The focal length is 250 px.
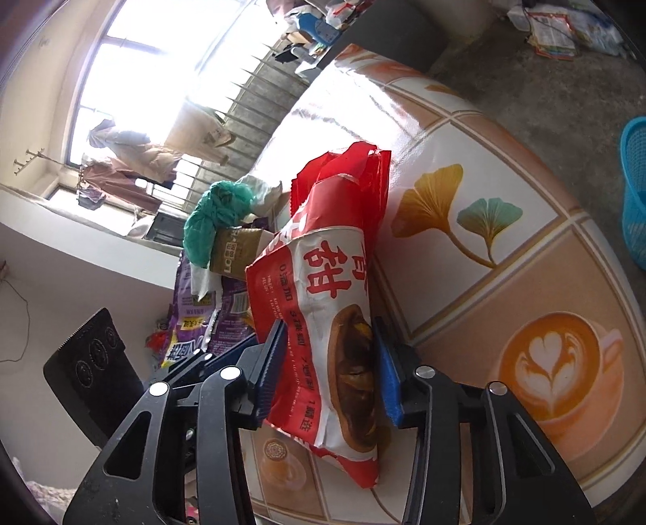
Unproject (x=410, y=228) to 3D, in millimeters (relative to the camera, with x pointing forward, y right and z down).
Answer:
(132, 44, -21)

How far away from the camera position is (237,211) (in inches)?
10.66

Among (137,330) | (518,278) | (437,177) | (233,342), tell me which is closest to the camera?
(518,278)

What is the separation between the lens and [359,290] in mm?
107

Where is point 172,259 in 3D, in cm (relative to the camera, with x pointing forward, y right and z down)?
(144.7, -107.3, -4.5)

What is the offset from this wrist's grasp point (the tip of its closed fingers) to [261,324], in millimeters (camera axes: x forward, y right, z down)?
(-1, -38, -5)

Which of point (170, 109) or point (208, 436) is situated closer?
point (208, 436)

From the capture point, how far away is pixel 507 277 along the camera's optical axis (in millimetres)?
84

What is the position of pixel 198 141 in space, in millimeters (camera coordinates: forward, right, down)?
(1846, -1213, -1141)

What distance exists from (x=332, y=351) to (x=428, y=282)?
5.7 cm

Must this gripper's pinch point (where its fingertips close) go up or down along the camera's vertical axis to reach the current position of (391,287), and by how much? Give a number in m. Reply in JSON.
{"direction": "up", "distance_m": 0.024}

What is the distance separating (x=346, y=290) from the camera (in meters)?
0.105

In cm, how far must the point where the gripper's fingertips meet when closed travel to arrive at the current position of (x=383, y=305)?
3.2

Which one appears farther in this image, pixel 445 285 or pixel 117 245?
pixel 117 245

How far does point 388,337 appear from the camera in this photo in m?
0.103

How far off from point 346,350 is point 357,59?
0.388 metres

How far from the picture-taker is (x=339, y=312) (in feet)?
0.336

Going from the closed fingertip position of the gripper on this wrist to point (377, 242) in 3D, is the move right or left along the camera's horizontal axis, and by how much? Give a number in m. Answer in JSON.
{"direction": "right", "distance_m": 0.028}

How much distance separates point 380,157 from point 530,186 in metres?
0.080

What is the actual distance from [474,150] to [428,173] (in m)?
0.032

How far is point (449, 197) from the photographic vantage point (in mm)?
116

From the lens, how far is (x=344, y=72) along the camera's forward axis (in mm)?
276

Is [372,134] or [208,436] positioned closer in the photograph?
[208,436]

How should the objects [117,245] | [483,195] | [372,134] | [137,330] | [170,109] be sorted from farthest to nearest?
1. [170,109]
2. [137,330]
3. [117,245]
4. [372,134]
5. [483,195]

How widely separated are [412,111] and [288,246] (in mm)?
142

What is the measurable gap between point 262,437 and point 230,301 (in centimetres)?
16.3

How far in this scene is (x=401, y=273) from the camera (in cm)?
12.9
